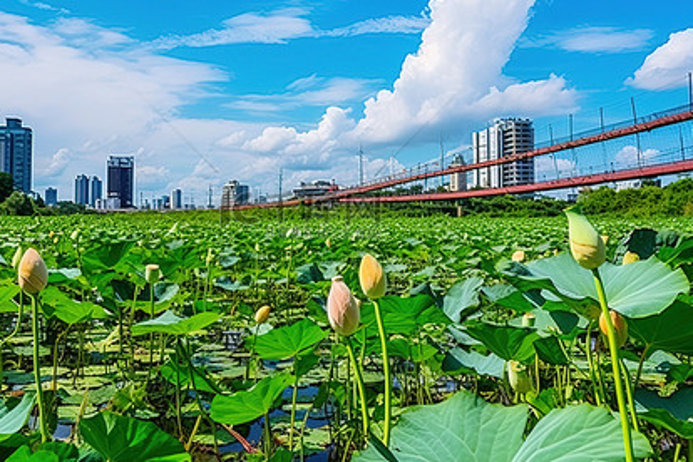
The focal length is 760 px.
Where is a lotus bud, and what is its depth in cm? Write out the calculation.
Position in the image: (585, 240)
Edge pixels: (569, 208), (596, 266)
Apparent span = √((596 - 569)² + (266 - 208)²) = 64 px
Physical span ≈ 11.9 cm
Distance from the camera = focal length · physical span / apparent span = 760 · 11.9 / 64 = 141.3 cm
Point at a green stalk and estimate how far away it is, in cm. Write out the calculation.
Position in the image: (37, 372)
Edge pixels: (32, 295), (44, 441)
Apparent span = √((44 - 32)² + (441 - 295)²) = 146 px
Physical span ≈ 36.3 cm
Distance from the camera = focal length · physical span / apparent span = 760 · 36.3 / 146 = 189.0 cm
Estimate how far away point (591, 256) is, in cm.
140.5
